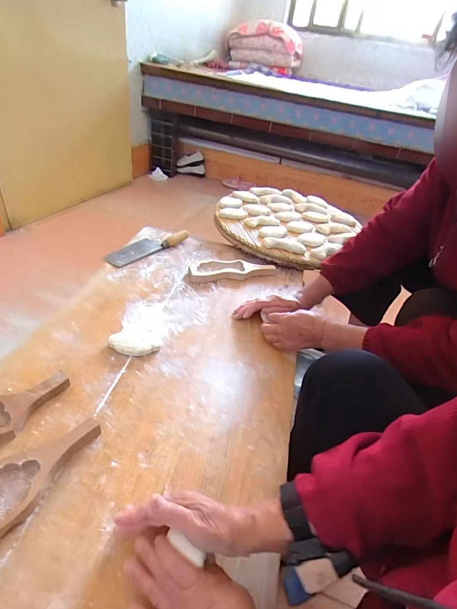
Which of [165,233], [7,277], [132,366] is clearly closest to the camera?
[132,366]

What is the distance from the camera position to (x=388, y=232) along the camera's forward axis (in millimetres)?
751

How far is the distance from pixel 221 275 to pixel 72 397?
0.49 meters

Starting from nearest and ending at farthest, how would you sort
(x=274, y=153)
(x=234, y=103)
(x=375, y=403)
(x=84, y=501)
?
(x=84, y=501), (x=375, y=403), (x=234, y=103), (x=274, y=153)

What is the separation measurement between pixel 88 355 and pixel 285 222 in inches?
30.74

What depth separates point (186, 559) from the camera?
0.36 metres

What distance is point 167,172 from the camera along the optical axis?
8.134 feet

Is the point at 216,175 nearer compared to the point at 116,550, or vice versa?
the point at 116,550

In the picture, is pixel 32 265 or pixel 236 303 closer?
pixel 236 303

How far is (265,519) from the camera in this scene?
14.07 inches

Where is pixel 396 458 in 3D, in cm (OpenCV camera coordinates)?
(16.3, 14.9, 32.4)

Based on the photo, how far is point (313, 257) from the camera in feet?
3.30

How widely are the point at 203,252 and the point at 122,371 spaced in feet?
1.70

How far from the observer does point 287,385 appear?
648 mm

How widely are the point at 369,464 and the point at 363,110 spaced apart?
215.8 centimetres

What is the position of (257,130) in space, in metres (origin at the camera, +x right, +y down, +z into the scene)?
(0.186, -1.124, 2.164)

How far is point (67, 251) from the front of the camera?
1.56 meters

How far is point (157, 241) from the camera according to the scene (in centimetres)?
103.2

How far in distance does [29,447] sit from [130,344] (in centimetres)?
23.5

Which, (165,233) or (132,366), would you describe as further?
(165,233)

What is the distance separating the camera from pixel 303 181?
7.993 feet

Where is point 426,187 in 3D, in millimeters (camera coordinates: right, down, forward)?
(415, -246, 700)

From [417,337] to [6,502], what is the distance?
63.0 centimetres
